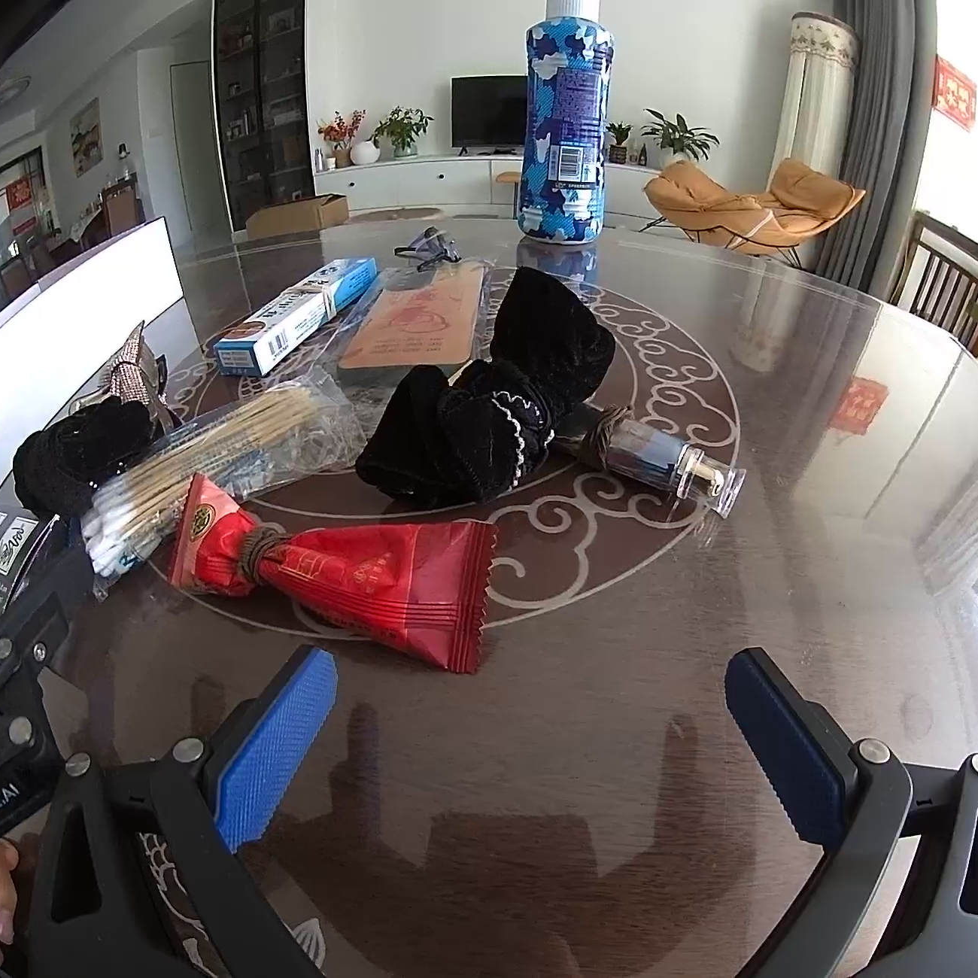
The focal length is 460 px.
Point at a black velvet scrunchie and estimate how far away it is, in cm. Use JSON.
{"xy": [498, 422], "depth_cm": 14.5}
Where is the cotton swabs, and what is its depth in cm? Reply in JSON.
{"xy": [220, 460], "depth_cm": 15.5}
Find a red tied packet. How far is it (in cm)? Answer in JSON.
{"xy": [362, 572], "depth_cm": 11.4}
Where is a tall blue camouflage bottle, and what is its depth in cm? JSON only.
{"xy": [566, 129], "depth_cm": 30.1}
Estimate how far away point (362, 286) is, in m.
0.296
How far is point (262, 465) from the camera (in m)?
0.161
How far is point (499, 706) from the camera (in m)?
0.121
